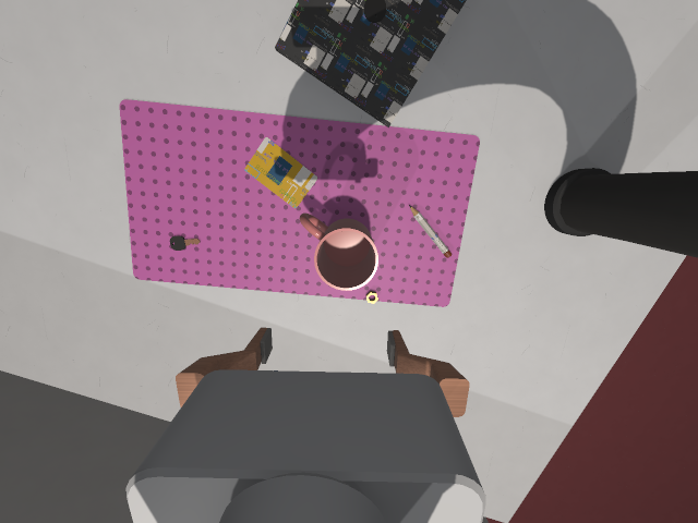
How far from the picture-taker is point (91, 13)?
36.8cm

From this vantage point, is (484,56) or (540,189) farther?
(540,189)

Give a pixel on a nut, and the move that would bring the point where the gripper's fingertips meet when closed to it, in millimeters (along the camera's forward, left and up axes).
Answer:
[372,293], offset (280, -45, -5)

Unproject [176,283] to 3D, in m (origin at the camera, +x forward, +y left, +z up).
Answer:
(0.451, 0.258, -0.033)

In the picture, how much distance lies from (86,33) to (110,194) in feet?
0.637

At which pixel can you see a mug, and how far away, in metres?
(343, 252), 0.434 metres

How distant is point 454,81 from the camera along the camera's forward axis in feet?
1.263

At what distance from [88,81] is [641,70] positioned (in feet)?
2.298

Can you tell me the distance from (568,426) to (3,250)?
0.925m

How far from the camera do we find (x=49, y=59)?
380 mm

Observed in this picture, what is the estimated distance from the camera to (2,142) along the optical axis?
0.404 m

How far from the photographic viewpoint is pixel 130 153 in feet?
1.330

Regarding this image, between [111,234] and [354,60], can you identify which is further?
[111,234]

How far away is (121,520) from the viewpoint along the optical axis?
0.416 metres

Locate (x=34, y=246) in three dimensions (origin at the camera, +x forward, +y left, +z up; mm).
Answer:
(438, 455, 21)

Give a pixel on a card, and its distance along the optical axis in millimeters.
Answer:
[280, 172], 410 millimeters

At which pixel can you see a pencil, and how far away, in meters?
[431,232], 0.421 meters

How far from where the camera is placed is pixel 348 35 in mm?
361

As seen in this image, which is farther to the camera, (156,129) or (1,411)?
(1,411)

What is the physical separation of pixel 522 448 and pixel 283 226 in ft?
1.809

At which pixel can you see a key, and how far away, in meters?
(182, 242), 0.431 meters

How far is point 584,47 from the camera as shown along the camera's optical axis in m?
0.375
